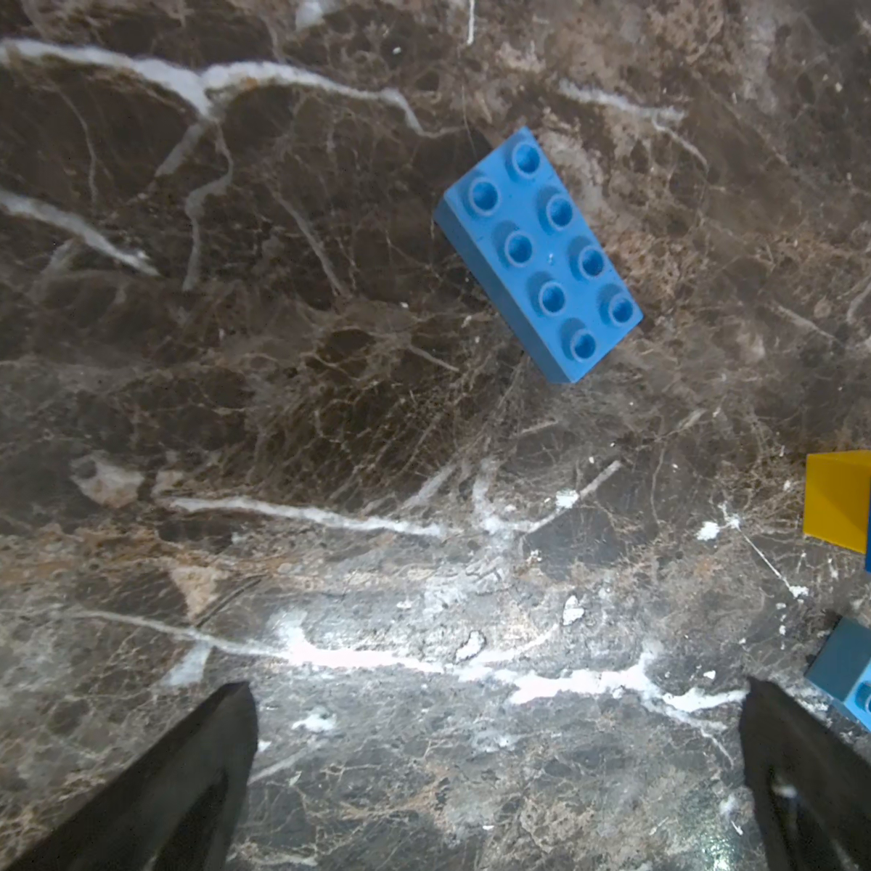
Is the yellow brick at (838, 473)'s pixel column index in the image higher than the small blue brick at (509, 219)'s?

yes

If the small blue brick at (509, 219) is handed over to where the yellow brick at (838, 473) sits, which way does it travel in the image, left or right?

right

